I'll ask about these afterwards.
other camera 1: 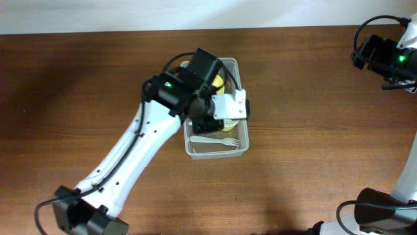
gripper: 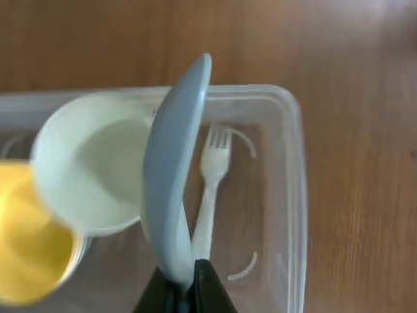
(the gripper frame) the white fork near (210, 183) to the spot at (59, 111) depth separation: 13.1cm
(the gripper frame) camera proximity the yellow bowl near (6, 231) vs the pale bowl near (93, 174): The pale bowl
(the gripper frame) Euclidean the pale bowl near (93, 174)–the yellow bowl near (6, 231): 17.0cm
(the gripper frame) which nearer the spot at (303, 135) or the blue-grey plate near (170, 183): The blue-grey plate near (170, 183)
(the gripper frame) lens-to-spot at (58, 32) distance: 32.6cm
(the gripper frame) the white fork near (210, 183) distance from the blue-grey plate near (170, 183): 23.9cm
